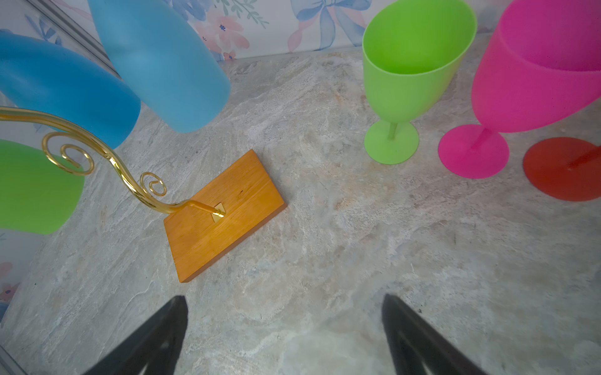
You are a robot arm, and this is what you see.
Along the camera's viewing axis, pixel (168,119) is 20.8 cm out.
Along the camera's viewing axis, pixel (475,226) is 25.5 cm out.
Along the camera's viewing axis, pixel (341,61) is 40.0 cm out.
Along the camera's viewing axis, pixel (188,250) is 35.7 cm out.
